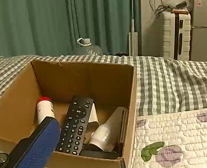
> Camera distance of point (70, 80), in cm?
38.0
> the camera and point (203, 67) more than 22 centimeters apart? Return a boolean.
true
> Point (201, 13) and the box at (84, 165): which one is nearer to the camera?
box at (84, 165)
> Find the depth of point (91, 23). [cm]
227.2
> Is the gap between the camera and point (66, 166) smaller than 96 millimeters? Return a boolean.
false
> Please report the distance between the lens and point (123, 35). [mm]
2251
